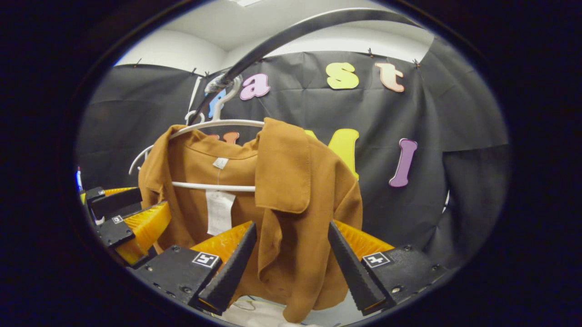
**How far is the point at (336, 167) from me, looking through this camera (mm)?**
162

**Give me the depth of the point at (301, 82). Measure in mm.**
754

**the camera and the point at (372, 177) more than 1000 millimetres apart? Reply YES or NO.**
NO

